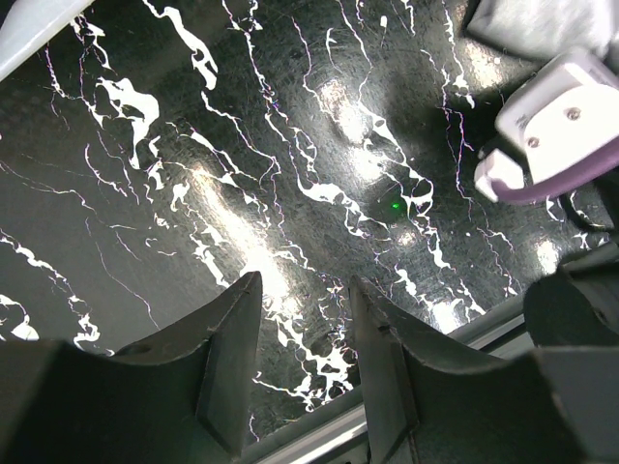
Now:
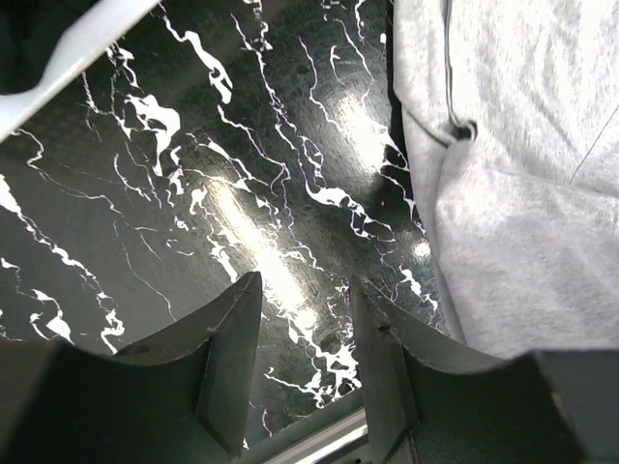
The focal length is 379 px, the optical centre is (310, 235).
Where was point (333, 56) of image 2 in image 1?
[329, 40]
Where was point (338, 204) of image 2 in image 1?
[331, 201]
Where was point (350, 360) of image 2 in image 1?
[341, 362]
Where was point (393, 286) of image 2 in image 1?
[387, 287]
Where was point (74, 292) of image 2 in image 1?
[43, 295]
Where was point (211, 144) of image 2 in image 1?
[194, 135]
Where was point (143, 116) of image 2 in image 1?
[117, 102]
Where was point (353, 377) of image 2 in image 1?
[344, 380]
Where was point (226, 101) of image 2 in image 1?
[211, 86]
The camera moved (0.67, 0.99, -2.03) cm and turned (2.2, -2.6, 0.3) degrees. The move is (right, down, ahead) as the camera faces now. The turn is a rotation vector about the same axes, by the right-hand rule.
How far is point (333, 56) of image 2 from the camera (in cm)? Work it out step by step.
Match in image 1: (329, 40)
Lens distortion: small
Without the rotation = (329, 40) rotated by (-2.2, 2.6, -0.3) degrees = (345, 57)
Disparity in x = 345 - 333 = 12 px
Pixels from centre = 345 - 310 = 35 px
Depth = (focal length * move right - pixels from centre * move ahead) / disparity = (379 * 0.67 - 35 * (-2.03)) / 12 = (253.93 - (-71.05)) / 12 = 324.98 / 12 = 27.1 cm
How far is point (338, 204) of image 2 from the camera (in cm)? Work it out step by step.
Match in image 1: (331, 201)
Lens distortion: small
Without the rotation = (331, 201) rotated by (-2.2, 2.6, -0.3) degrees = (348, 215)
Disparity in y = 215 - 204 = 11 px
Pixels from centre = 215 - 235 = -20 px
Depth = (focal length * move down - pixels from centre * move ahead) / disparity = (379 * 0.99 - (-20) * (-2.03)) / 11 = (375.21 - 40.6) / 11 = 334.61 / 11 = 30.4 cm
